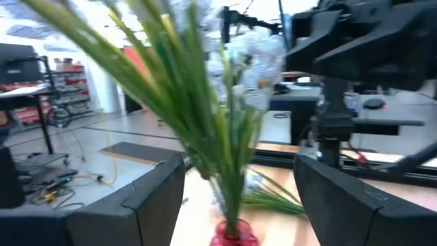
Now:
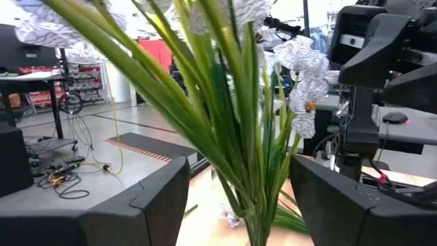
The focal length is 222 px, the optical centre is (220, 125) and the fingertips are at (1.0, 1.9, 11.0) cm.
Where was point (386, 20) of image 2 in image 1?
[322, 16]
